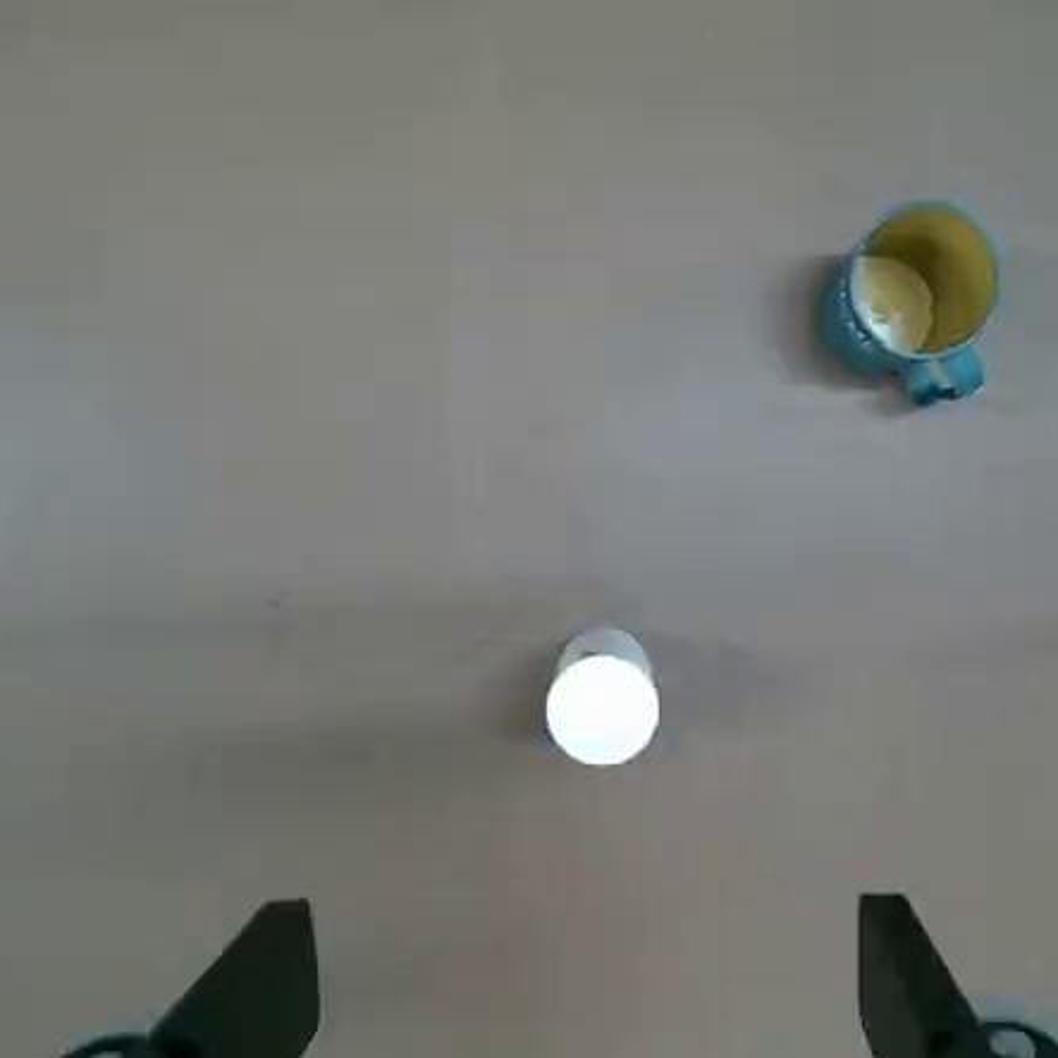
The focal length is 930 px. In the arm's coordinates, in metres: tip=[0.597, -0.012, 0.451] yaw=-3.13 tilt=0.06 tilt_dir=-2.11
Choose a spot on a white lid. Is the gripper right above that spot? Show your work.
White lid: at (603, 698)
Spot straight below the gripper: (612, 621)
Offset right in the picture: about -0.005 m
Offset up in the picture: about -0.029 m
Picture right, in the arm's axes = (cos(yaw), sin(yaw)) = (cos(-3.13), sin(-3.13)) = (-1.000, -0.012)
Picture up, in the arm's axes = (-sin(yaw), cos(yaw)) = (0.012, -1.000)
Move = offset right * picture right + offset up * picture up = -0.005 * (-1.000, -0.012) + (-0.029) * (0.012, -1.000) = (0.005, 0.029) m
Target = tip + move = (0.597, -0.012) + (0.005, 0.029) = (0.602, 0.017) m
Distance to move = sqrt(0.005^2 + 0.029^2) = 0.029 m
Lined up (within 0.02 m)? 0.029 >= 0.02, so no
